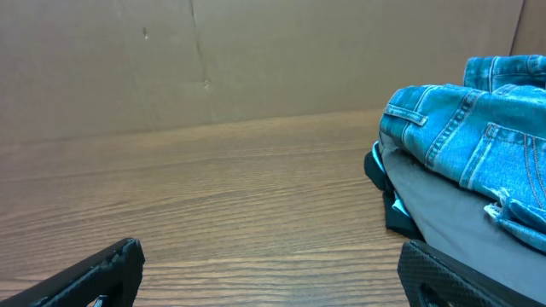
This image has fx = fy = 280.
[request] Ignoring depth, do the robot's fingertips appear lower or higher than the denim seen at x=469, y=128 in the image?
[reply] lower
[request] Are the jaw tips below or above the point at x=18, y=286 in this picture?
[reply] above
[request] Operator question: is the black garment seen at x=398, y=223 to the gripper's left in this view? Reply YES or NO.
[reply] NO
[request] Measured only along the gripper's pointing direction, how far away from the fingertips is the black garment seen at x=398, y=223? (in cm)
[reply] 17.9 cm
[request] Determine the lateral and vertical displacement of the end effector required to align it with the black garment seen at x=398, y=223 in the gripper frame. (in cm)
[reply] right: 14.4 cm, down: 13.1 cm
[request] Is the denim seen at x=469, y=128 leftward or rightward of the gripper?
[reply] right
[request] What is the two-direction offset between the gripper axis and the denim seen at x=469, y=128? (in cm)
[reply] right: 20.6 cm, down: 2.5 cm
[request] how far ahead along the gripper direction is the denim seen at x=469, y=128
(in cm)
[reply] 20.0 cm
